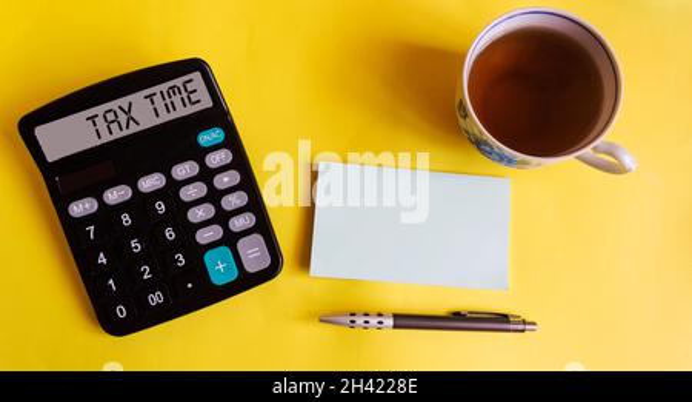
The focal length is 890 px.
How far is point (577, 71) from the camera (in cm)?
54.0
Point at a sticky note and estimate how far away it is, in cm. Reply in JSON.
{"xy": [411, 227], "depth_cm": 57.0}
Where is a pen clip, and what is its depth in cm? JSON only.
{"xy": [485, 314], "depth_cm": 56.9}
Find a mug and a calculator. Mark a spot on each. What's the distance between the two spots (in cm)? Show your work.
Mug: pixel (606, 113), depth ≈ 52.1 cm
Calculator: pixel (154, 194), depth ≈ 53.9 cm
Gap in the image plane ≈ 27.3 cm
Depth gap = 53.9 − 52.1 = 1.8 cm
Straight-line distance = √(gap in the image plane² + depth gap²) = √(27.3² + 1.8²) = 27.4 cm
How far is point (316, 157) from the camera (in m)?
0.571
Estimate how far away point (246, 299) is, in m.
0.561
